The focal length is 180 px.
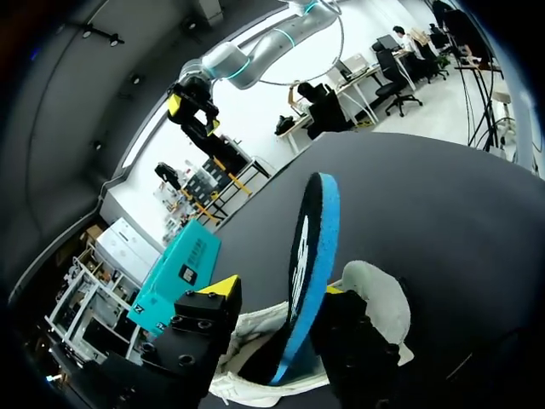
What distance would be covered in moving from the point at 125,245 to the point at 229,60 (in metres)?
3.226

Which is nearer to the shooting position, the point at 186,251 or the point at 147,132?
the point at 186,251

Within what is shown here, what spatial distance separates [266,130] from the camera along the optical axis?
9.325 ft

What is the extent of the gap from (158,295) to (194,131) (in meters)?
2.081

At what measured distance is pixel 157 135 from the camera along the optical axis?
8.871ft

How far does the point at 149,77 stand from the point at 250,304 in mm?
3566

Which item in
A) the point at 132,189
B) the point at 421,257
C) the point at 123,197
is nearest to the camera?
the point at 421,257

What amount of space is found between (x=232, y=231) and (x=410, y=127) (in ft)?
7.500

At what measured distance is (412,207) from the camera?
0.203 m

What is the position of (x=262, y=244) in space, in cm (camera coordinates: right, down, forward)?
(-2.2, 9.4, 46.3)

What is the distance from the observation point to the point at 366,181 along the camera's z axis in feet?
1.085

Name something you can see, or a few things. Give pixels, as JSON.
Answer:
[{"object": "shoe", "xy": [376, 301]}]

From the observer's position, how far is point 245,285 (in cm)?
37.5

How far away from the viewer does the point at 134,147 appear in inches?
93.97

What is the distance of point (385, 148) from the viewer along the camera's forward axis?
0.351 metres

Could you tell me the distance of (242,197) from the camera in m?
3.295

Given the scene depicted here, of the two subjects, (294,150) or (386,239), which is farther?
(294,150)

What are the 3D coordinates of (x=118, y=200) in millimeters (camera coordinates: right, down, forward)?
(-2952, -162, 2561)
